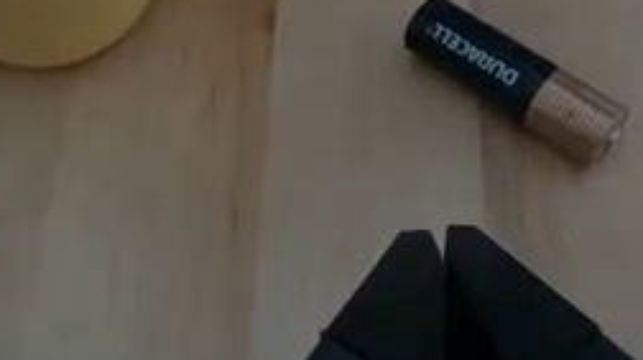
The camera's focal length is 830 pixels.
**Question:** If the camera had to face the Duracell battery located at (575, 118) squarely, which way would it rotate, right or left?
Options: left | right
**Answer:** right

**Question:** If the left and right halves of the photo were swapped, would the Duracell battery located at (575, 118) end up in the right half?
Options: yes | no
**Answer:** no

